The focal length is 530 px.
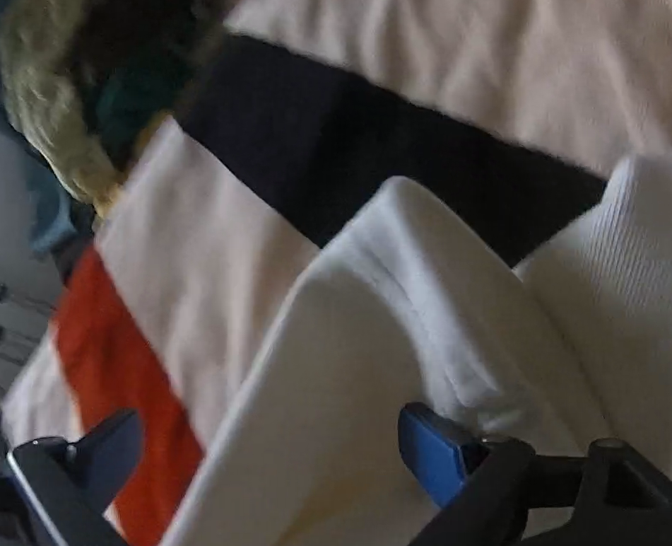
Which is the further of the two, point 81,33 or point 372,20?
point 81,33

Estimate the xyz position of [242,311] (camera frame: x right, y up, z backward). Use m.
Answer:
(-0.046, -0.019, -0.257)

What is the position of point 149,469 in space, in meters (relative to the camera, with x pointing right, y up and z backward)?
(-0.100, -0.107, -0.258)

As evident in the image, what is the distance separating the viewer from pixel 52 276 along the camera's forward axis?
4.506 ft

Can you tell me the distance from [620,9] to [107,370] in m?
0.358

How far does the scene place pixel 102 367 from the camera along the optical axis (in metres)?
0.326

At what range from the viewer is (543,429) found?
111 millimetres

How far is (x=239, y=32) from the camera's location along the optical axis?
367 mm

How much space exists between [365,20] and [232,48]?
0.419ft

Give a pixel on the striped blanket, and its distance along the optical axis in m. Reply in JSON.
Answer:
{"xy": [511, 45], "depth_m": 0.217}

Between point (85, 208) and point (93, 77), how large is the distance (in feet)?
1.089

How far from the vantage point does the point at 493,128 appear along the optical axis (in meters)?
0.210

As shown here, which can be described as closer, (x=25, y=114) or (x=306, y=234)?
(x=306, y=234)

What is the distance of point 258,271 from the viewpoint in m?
0.261

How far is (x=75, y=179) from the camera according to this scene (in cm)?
98.0

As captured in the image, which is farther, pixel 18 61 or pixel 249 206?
pixel 18 61

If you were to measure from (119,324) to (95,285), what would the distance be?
63 millimetres

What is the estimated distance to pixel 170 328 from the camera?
291mm
